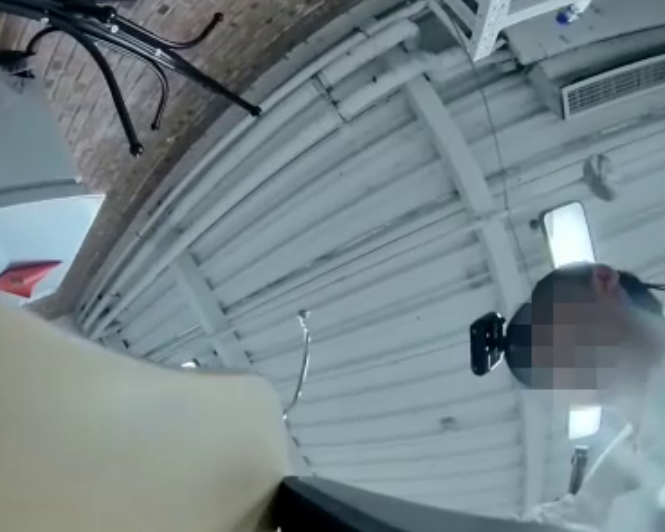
Measure the straight-line distance from the spot at x=54, y=294 to the spot at x=301, y=421. In metres, please.
about 2.72 meters

Depth order question: does the spot at x=314, y=128 come after the spot at x=301, y=421 going away from the camera? Return a boolean.
false

Could you work out the distance between the spot at x=209, y=316 and the spot at x=431, y=271, in metres?
about 1.67 meters

please estimate depth for the spot at x=209, y=316
In metres, please.
about 2.06 meters

